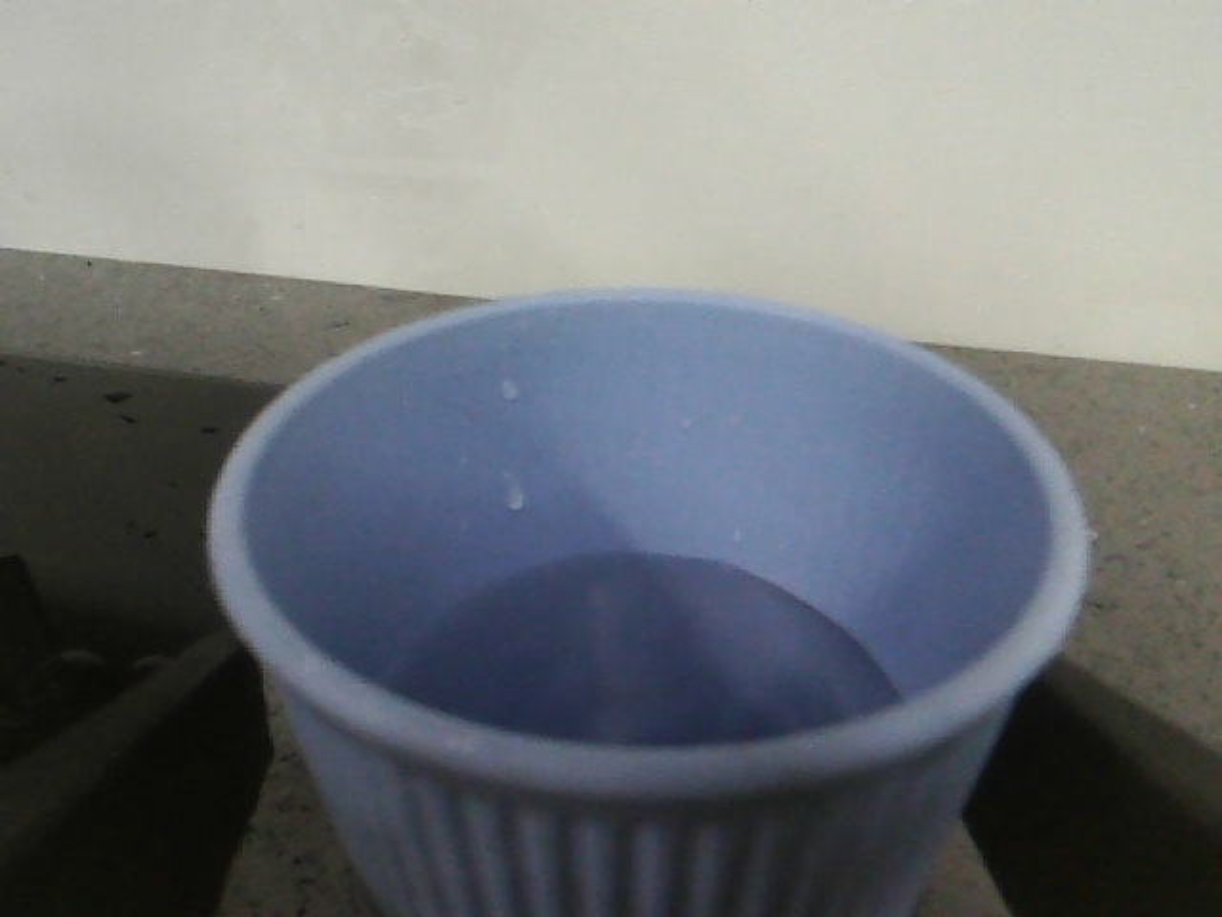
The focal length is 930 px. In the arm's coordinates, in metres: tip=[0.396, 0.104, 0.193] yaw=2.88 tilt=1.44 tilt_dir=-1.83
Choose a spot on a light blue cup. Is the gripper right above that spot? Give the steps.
Light blue cup: at (493, 440)
Where the gripper would land: (625, 724)
Offset right in the image ≈ -0.016 m
Offset up in the image ≈ 0.016 m
Image right, in the arm's axes = (cos(yaw), sin(yaw)) = (cos(2.88), sin(2.88)) = (-0.966, 0.259)
Image up, in the arm's axes = (-sin(yaw), cos(yaw)) = (-0.259, -0.966)
Move = offset right × image right + offset up × image up = -0.016 × (-0.966, 0.259) + 0.016 × (-0.259, -0.966) = (0.011, -0.020) m
New position = tip + move = (0.396, 0.104) + (0.011, -0.020) = (0.407, 0.084) m
Distance to move = √(0.011² + (-0.020)²) = 0.023 m
Lined up (within 0.02 m)? 0.023 ≥ 0.02, so no
